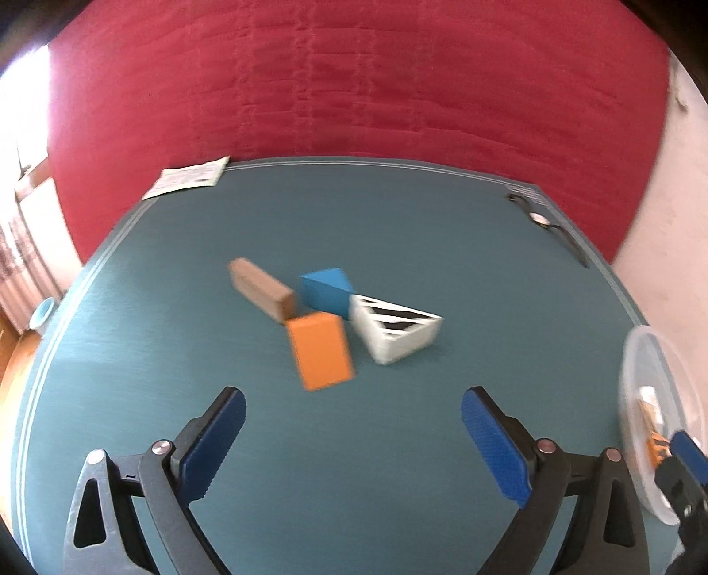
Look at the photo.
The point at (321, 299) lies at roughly 19.3 cm from the camera.
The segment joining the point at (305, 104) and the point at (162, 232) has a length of 30.6 cm.
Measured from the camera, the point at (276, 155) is 41.7 cm away.
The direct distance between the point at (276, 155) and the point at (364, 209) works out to 24.5 cm.
